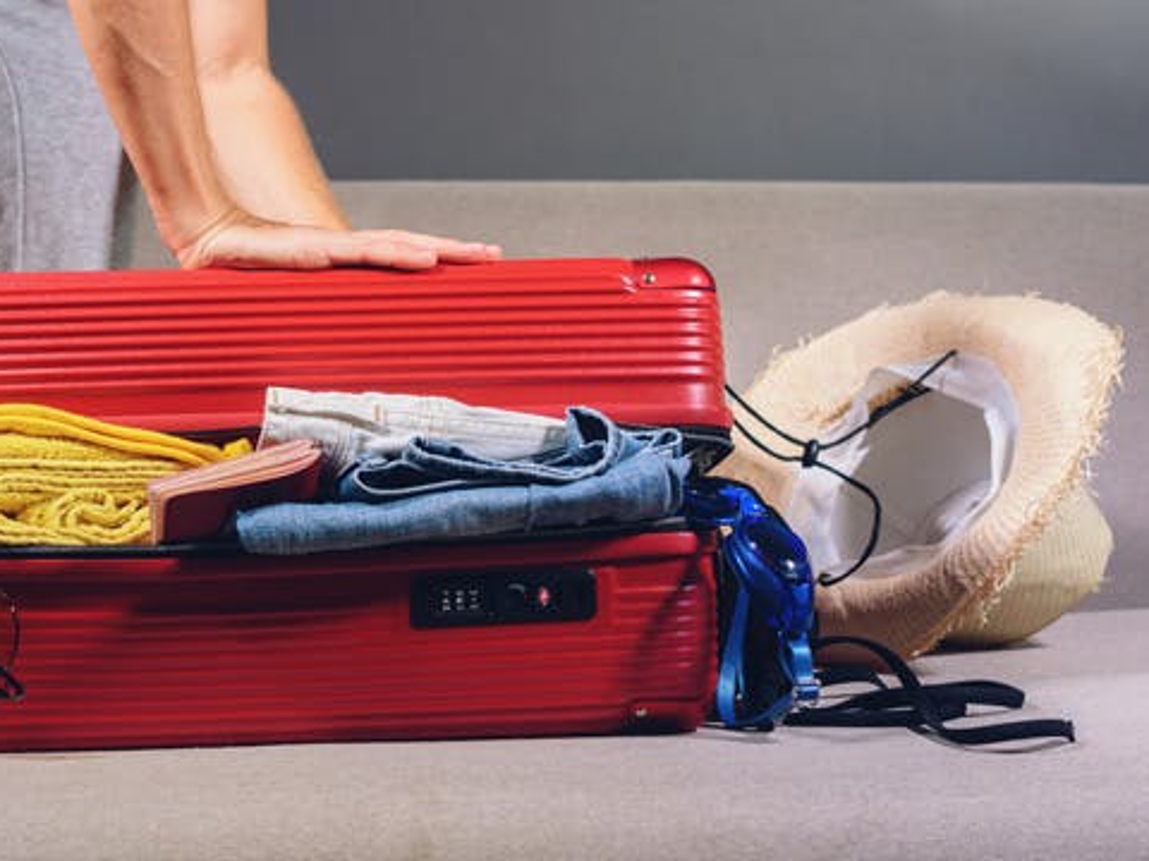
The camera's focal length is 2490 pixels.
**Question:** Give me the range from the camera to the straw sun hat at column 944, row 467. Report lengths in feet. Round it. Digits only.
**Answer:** 6

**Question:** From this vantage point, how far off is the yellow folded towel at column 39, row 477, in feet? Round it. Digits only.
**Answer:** 4

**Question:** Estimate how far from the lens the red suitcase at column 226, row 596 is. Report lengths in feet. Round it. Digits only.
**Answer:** 4

